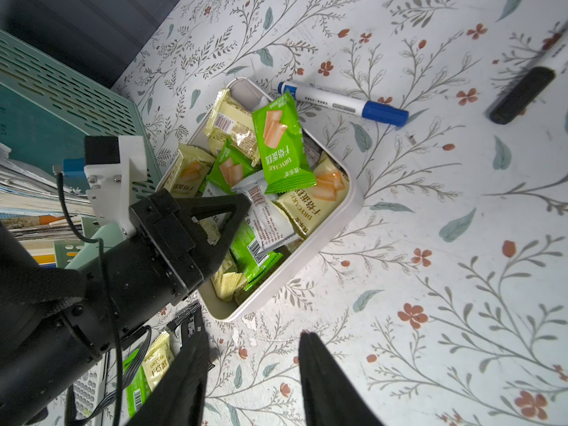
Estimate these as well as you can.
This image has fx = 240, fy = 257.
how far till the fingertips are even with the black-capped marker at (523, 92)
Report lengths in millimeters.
134 millimeters
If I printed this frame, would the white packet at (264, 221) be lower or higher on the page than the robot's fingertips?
higher
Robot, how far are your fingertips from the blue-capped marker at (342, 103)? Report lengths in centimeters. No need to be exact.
23 centimeters
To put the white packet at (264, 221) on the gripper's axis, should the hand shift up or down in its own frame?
down
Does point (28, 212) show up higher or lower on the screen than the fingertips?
higher
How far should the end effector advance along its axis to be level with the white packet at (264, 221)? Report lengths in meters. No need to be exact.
0.14 meters
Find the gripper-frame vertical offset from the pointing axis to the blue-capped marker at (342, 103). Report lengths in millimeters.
69 millimeters up
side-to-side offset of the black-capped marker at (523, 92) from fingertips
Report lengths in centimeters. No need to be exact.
20 centimeters right
